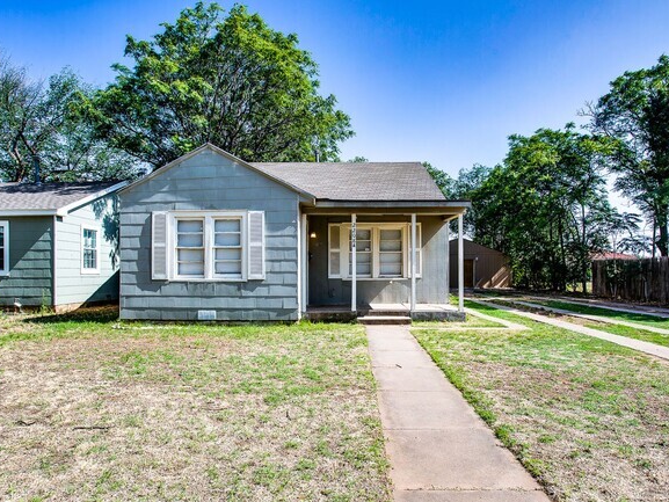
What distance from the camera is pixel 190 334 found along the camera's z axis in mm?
8356

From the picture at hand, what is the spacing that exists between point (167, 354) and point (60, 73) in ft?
96.1

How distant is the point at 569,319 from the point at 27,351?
12.3m

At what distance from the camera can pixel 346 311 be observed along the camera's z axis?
1000cm

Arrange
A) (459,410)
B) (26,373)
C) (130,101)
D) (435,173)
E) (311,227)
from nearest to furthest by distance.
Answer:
(459,410) → (26,373) → (311,227) → (130,101) → (435,173)

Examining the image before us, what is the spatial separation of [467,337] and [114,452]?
21.5ft

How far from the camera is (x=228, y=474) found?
284 centimetres

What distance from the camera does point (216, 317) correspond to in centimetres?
938

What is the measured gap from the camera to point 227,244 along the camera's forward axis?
31.2 ft

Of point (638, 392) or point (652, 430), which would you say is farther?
point (638, 392)

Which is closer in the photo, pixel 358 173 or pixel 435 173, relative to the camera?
pixel 358 173

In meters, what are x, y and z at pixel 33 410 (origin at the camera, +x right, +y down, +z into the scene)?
(-2.96, 1.57, 4.08)

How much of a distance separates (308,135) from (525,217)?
1254 centimetres

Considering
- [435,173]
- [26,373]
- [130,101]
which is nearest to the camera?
[26,373]

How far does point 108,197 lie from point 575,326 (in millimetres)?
14363

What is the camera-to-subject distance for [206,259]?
9372 mm

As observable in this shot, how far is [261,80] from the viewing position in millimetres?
20163

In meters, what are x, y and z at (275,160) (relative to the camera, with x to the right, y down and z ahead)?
(-3.31, -5.06, 23.47)

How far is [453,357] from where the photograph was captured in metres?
6.47

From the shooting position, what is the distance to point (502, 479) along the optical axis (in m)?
2.86

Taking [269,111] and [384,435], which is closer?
[384,435]

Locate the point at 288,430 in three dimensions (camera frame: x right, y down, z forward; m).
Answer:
(-0.40, 1.54, 3.60)

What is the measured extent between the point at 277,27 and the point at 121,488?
900 inches
